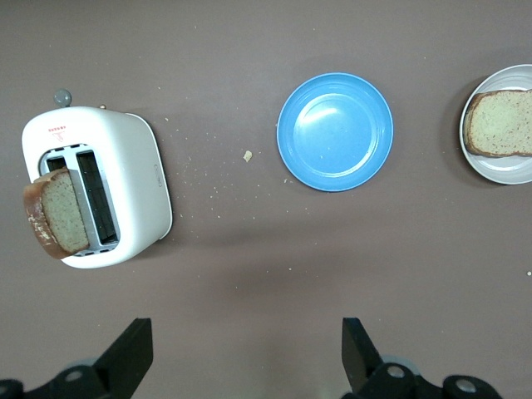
Q1. What's the tool-frame vertical offset between the gripper's line and the bread slice at (51, 203) (metres)? Answer in JSON. Use signs: + is up.
A1. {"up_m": 0.043}

Q2. What's the tool-frame vertical offset between the gripper's line and the toaster at (105, 147) (metres)? Answer in JSON. Positive means up.
A2. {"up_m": 0.112}

Q3. how far ahead of the gripper tips is the toaster at (105, 147) along its axis
In metres, please. Answer in JSON.
A3. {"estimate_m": 0.270}

Q4. Could you tell me how far to the left or right the bread slice at (51, 203) is from the fingers (metres)? Answer in JSON. Use signs: + is right.
A4. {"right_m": -0.251}

Q5. So is the toaster at (105, 147) left of the fingers, or right of them? Answer in JSON.
A5. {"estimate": "left"}

Q6. From the fingertips, how far forward (along the gripper axis) is the bread slice at (51, 203) (metres)? Answer in JSON.
A6. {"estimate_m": 0.222}

